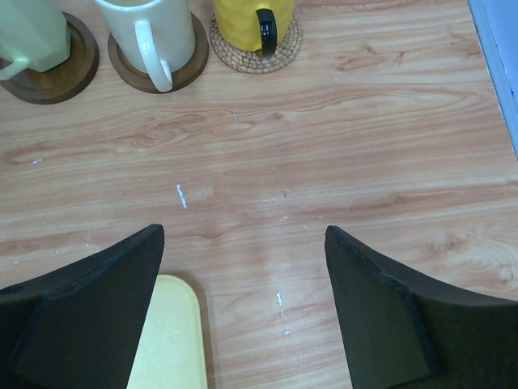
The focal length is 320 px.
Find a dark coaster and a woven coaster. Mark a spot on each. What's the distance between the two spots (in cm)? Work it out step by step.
Dark coaster: at (54, 85), depth ≈ 33.2 cm
Woven coaster: at (241, 61), depth ≈ 35.5 cm
Difference across the image ≈ 20.1 cm
Depth difference = 35.5 - 33.2 = 2.3 cm
Total distance = √(difference across the image² + depth difference²) = √(20.1² + 2.3²) = 20.2 cm
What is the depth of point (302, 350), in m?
0.301
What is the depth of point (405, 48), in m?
0.374
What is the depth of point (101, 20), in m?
0.362
